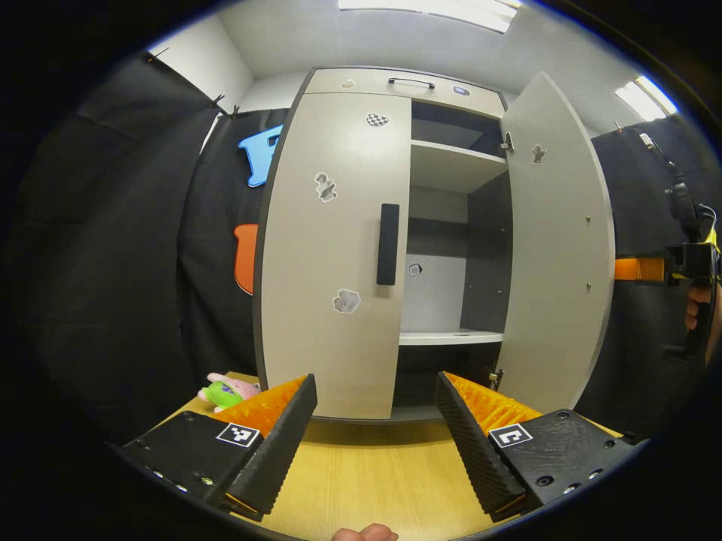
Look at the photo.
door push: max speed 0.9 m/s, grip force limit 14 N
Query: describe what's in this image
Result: A wrist or hand-held gripper with orange and black jaws faces a light-coloured cabinet with its right door open, with black curtains around it and a pink and green toy at lower left.
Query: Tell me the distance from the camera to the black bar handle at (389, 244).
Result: ~352 millimeters.
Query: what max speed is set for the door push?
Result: 0.9 m/s
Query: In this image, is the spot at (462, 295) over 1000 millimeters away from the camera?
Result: No.
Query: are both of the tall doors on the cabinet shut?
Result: No, the right one is open.
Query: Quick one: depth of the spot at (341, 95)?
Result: ~377 millimeters.
